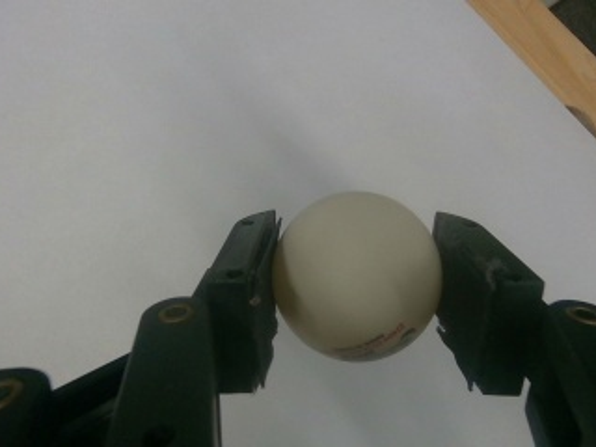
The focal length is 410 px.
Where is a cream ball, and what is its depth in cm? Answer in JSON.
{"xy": [354, 276], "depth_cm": 7.2}
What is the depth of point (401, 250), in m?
0.074
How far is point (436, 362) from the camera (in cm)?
23.6
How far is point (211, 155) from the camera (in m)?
0.238
